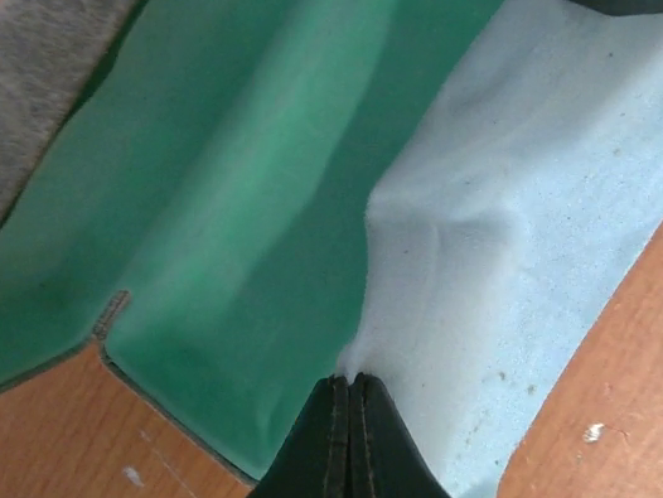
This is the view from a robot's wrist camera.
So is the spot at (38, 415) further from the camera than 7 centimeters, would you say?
Yes.
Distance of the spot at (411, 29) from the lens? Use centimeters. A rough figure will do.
14 centimeters.
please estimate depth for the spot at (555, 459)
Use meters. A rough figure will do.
0.13 meters.
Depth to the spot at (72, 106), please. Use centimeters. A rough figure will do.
7 centimeters.
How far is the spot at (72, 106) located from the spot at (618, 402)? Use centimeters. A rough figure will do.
14 centimeters.
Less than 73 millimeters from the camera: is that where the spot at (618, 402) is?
No.
